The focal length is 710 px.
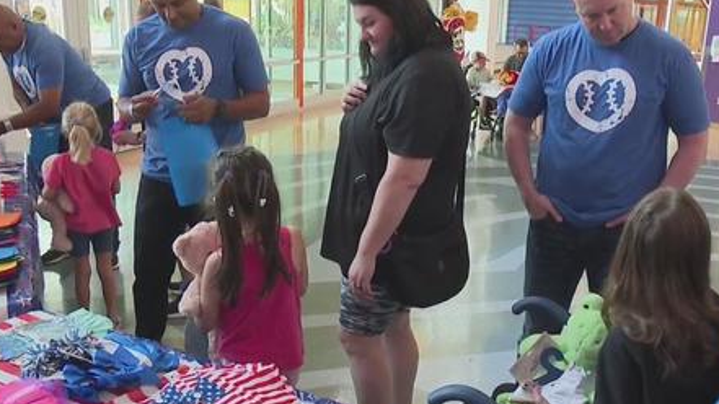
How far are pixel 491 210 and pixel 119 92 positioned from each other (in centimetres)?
338

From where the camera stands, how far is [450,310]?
143 inches

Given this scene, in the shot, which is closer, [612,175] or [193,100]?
[612,175]

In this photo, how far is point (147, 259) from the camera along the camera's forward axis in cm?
273

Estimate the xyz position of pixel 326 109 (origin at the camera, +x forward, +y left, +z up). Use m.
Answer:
(10.90, 0.49, 1.40)

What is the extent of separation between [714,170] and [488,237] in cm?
377

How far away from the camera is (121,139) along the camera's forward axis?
3.14m

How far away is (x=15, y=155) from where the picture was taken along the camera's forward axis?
3.77 metres

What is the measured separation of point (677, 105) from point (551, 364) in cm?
86

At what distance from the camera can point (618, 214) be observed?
208 centimetres

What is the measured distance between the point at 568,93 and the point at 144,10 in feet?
8.36

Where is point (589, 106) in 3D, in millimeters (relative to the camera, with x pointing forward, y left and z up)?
(2063, -682, 283)

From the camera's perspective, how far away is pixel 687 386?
52.6 inches

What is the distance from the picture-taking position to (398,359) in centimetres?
219

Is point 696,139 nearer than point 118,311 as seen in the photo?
Yes

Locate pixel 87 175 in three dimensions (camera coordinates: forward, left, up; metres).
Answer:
(3.20, 1.17, 0.12)

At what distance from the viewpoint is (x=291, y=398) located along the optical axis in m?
1.47

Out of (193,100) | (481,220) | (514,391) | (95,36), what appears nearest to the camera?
(514,391)

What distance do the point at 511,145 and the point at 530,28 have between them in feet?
52.0

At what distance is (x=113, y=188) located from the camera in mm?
3318

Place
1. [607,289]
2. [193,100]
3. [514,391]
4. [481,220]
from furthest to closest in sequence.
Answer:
[481,220], [193,100], [514,391], [607,289]

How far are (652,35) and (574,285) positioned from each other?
810mm

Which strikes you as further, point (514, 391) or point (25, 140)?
point (25, 140)
